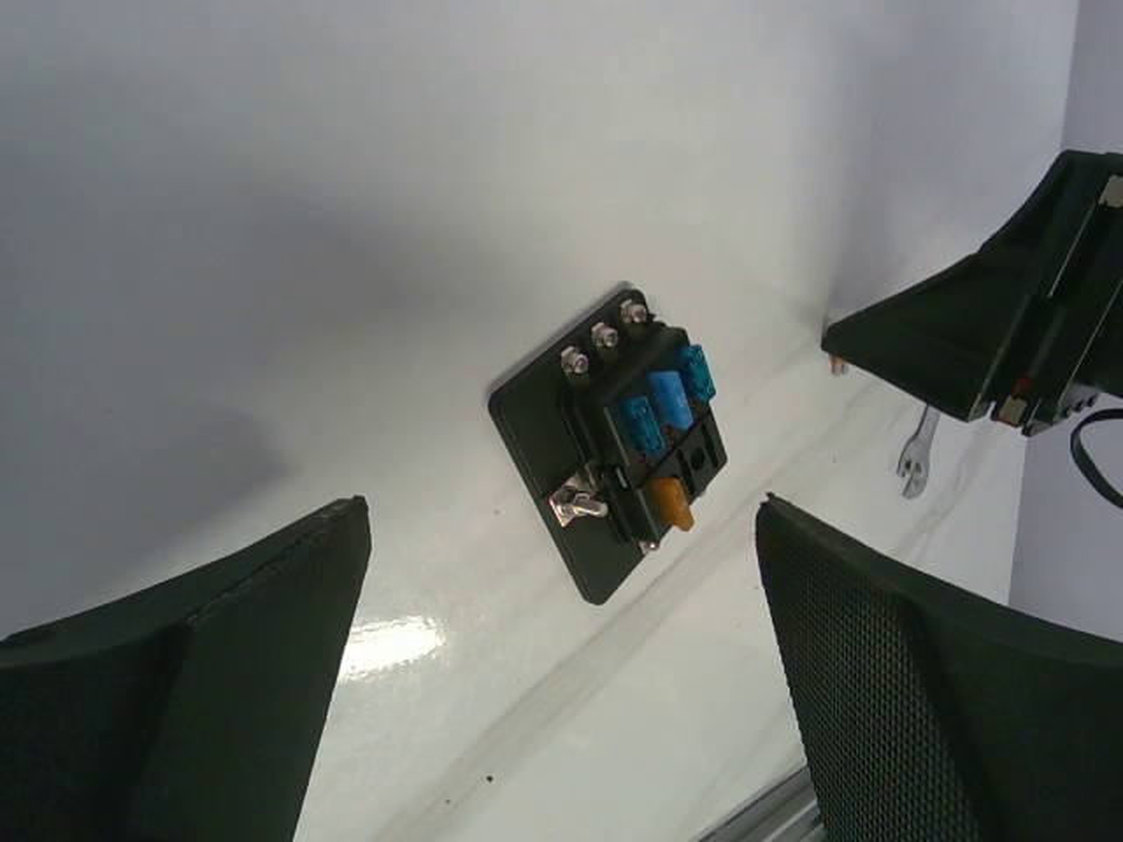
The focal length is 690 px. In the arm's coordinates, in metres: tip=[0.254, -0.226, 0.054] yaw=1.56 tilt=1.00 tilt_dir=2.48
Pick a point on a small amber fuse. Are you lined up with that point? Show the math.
Small amber fuse: at (669, 490)
Going straight down, the gripper lands at: (430, 477)
Error right in the image ≈ 0.065 m
Error up in the image ≈ -0.010 m
Image right, in the arm's axes = (cos(yaw), sin(yaw)) = (cos(1.56), sin(1.56)) = (0.011, 1.000)
Image up, in the arm's axes = (-sin(yaw), cos(yaw)) = (-1.000, 0.011)
Move = error right × image right + error up × image up = 0.065 × (0.011, 1.000) + (-0.010) × (-1.000, 0.011) = (0.011, 0.065) m
Target = tip + move = (0.254, -0.226) + (0.011, 0.065) = (0.265, -0.161) m
Distance to move = √(0.011² + 0.065²) = 0.066 m
Lined up (within 0.02 m)? 0.066 ≥ 0.02, so no
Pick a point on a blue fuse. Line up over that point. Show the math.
Blue fuse: at (672, 404)
Going straight down, the gripper lands at: (430, 477)
Error right in the image ≈ 0.066 m
Error up in the image ≈ 0.016 m
Image right, in the arm's axes = (cos(yaw), sin(yaw)) = (cos(1.56), sin(1.56)) = (0.011, 1.000)
Image up, in the arm's axes = (-sin(yaw), cos(yaw)) = (-1.000, 0.011)
Move = error right × image right + error up × image up = 0.066 × (0.011, 1.000) + 0.016 × (-1.000, 0.011) = (-0.015, 0.066) m
Target = tip + move = (0.254, -0.226) + (-0.015, 0.066) = (0.239, -0.160) m
Distance to move = √((-0.015)² + 0.066²) = 0.068 m
Lined up before moving (within 0.02 m)? 0.068 ≥ 0.02, so no
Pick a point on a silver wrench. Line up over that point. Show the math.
Silver wrench: at (915, 465)
Going straight down, the gripper lands at: (430, 477)
Error right in the image ≈ 0.326 m
Error up in the image ≈ -0.042 m
Image right, in the arm's axes = (cos(yaw), sin(yaw)) = (cos(1.56), sin(1.56)) = (0.011, 1.000)
Image up, in the arm's axes = (-sin(yaw), cos(yaw)) = (-1.000, 0.011)
Move = error right × image right + error up × image up = 0.326 × (0.011, 1.000) + (-0.042) × (-1.000, 0.011) = (0.046, 0.326) m
Target = tip + move = (0.254, -0.226) + (0.046, 0.326) = (0.300, 0.100) m
Distance to move = √(0.046² + 0.326²) = 0.329 m
Lined up before moving (within 0.02 m)? 0.329 ≥ 0.02, so no
